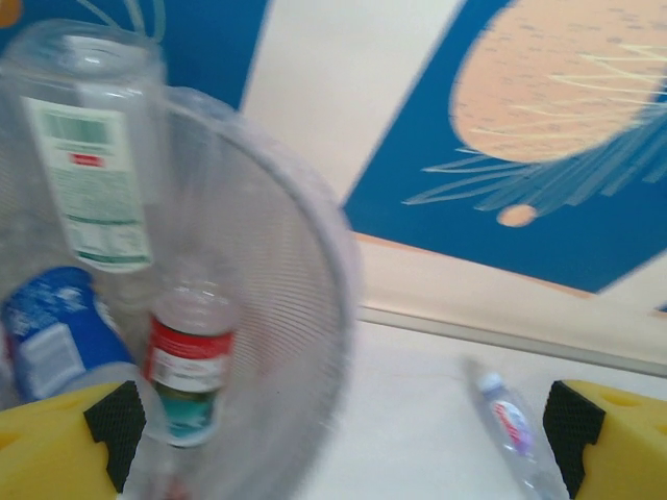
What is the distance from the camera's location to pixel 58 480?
0.227 ft

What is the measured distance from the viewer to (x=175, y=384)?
10.96 inches

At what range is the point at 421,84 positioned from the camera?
1.085 ft

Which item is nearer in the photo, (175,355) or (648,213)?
(175,355)

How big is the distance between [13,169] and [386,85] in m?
0.263

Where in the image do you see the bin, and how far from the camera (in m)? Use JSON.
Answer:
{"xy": [303, 314], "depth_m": 0.232}

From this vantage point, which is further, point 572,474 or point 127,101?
point 127,101

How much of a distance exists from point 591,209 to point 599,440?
1.470ft

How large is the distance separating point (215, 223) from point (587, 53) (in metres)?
0.310

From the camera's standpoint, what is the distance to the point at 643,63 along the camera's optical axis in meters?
0.322

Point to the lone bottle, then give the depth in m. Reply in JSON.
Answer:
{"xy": [511, 427], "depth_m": 0.489}

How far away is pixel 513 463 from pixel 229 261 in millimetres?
455

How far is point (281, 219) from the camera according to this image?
24.9cm

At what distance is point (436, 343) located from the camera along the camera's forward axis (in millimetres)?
582

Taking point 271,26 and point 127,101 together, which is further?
point 271,26

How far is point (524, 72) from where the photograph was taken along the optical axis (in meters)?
0.325

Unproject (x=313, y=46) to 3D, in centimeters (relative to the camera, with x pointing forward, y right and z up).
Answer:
(30.5, -1.6, 15.2)

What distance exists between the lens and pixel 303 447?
0.542 ft

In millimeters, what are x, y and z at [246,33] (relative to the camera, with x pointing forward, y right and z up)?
(297, -64, 157)
